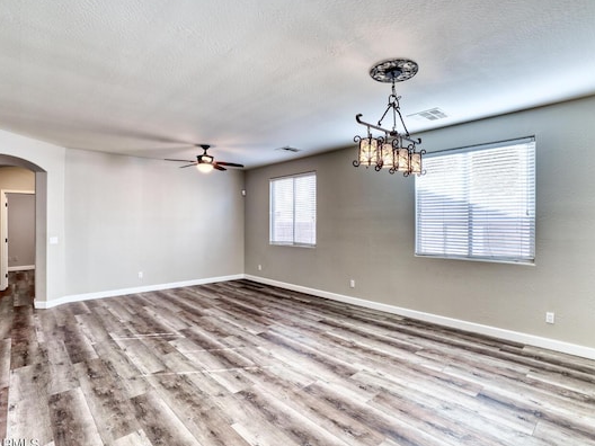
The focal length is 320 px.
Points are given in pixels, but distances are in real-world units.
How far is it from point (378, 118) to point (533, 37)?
6.50 feet

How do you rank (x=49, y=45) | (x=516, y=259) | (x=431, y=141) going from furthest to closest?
1. (x=431, y=141)
2. (x=516, y=259)
3. (x=49, y=45)

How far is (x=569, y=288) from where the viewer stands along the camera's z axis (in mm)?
3335

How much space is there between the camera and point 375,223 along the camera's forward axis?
17.2 ft

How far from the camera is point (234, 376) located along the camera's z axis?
309 cm

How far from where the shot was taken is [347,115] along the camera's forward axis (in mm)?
3953

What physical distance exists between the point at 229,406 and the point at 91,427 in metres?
0.95

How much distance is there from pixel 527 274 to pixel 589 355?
3.24 ft

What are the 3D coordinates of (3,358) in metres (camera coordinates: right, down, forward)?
(-3.14, 1.46, 3.62)

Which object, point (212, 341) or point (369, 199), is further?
point (369, 199)

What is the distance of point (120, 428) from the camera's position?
2.34 metres

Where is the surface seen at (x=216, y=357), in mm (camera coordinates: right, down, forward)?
(-871, 1478, 3531)

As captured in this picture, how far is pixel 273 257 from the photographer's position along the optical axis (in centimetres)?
746

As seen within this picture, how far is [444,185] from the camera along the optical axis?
14.4 feet

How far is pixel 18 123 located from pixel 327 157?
180 inches

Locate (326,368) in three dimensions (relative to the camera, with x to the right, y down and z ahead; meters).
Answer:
(0.30, 1.48, 3.18)

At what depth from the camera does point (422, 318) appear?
4.58 m

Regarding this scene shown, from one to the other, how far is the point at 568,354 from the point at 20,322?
720 centimetres

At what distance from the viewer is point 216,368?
326 cm

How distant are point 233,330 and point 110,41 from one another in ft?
11.3

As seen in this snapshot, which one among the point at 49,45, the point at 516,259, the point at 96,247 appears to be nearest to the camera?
the point at 49,45

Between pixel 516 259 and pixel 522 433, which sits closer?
pixel 522 433
